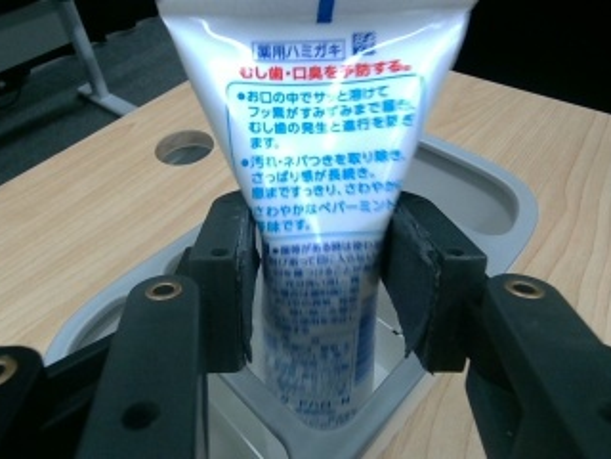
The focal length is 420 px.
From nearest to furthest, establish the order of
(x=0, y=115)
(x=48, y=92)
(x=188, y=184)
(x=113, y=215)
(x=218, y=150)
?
(x=113, y=215) → (x=188, y=184) → (x=218, y=150) → (x=0, y=115) → (x=48, y=92)

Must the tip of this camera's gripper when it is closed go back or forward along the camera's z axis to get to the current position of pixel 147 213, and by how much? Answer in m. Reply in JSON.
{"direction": "forward", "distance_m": 0.184}

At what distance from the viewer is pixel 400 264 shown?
0.095m

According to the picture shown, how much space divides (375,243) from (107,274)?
217 mm

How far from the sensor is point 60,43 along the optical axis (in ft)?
4.693

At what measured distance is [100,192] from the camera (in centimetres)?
31.3

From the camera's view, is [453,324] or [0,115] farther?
[0,115]

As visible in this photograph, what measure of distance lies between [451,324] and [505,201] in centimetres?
7.4

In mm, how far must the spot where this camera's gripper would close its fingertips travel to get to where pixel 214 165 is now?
240

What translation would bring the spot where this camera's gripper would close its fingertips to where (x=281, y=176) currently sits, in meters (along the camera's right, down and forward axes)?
(-0.011, -0.014, -0.021)

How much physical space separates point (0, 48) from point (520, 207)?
5.526ft

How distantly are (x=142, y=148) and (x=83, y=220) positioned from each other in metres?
0.088

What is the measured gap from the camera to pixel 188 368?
2.23 inches

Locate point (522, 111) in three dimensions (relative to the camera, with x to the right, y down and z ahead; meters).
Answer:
(0.193, -0.105, 0.375)

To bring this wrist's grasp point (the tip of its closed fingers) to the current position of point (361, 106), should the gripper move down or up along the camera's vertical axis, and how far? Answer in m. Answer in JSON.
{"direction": "up", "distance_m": 0.028}

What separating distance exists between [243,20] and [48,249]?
256mm

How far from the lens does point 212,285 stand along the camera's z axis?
7.8 centimetres

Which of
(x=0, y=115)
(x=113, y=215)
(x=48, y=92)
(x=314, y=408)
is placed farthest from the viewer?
(x=48, y=92)

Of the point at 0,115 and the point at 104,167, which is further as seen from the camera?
the point at 0,115

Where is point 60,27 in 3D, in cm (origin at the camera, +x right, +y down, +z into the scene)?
(-85.7, -70.4, 140.2)

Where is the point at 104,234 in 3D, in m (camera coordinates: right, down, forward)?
(-0.141, 0.003, 0.283)

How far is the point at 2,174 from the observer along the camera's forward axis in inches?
53.03

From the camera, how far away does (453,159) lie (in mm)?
151

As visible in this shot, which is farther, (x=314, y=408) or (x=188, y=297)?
(x=314, y=408)

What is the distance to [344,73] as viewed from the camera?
0.087m

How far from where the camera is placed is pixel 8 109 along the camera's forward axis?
161.9 centimetres

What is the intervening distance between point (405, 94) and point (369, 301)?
4.8 centimetres
